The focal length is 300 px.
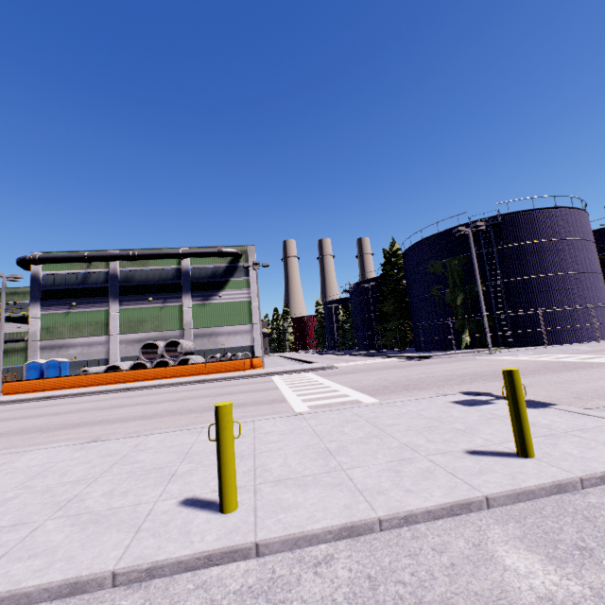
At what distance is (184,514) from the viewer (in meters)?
3.50

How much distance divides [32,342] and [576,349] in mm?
49626

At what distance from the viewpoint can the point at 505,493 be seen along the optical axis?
3.36m

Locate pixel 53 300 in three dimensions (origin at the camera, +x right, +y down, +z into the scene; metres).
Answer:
(-27.95, -0.27, 33.94)

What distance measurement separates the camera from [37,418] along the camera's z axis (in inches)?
519

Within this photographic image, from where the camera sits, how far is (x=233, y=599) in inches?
95.0

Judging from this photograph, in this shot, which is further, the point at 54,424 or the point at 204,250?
the point at 204,250

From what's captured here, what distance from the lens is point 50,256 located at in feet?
108

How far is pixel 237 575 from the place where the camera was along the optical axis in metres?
2.67

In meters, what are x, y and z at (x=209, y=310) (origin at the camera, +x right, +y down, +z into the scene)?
(-11.24, 0.97, 36.50)

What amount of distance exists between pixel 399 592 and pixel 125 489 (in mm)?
3890

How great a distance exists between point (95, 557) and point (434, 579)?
3.07m

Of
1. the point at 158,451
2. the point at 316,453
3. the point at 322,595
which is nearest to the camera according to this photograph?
the point at 322,595

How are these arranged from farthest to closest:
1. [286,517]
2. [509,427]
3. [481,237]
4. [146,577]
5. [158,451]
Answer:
[481,237]
[158,451]
[509,427]
[286,517]
[146,577]

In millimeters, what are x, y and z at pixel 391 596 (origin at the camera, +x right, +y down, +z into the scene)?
(683, 2244, 2312)

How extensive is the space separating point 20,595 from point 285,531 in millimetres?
2267

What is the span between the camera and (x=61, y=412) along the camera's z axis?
46.5 ft

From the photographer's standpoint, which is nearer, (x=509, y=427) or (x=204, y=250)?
(x=509, y=427)

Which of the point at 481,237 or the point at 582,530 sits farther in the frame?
the point at 481,237

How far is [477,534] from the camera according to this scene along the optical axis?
2914mm

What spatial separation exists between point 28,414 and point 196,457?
14722 mm

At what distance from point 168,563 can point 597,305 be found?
36.5m

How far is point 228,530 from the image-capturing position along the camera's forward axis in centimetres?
310
